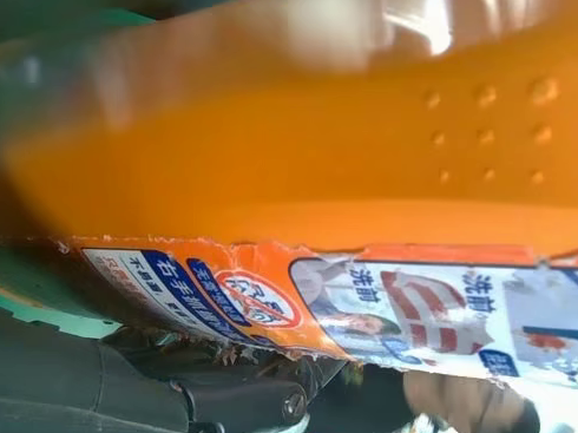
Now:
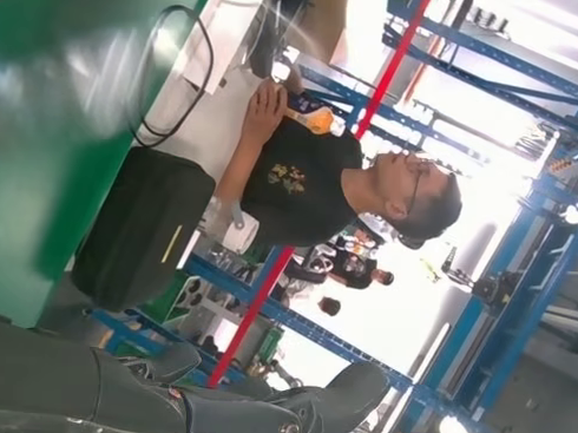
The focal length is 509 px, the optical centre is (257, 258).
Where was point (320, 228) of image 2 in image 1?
[376, 425]
